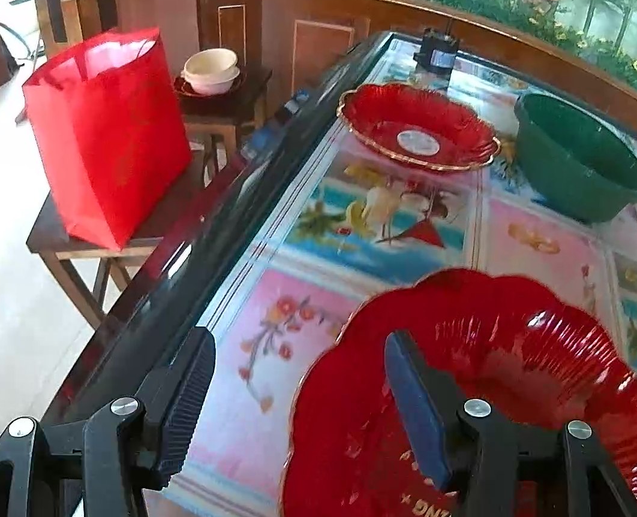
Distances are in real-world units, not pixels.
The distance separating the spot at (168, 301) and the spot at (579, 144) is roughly 471 mm.
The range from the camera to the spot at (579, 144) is 359 mm.
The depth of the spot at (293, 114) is 355 mm.
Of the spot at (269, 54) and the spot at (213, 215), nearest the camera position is the spot at (213, 215).
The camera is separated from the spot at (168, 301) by 201 mm.
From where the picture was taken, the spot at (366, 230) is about 262 mm away.
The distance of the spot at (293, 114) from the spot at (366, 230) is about 168 mm.
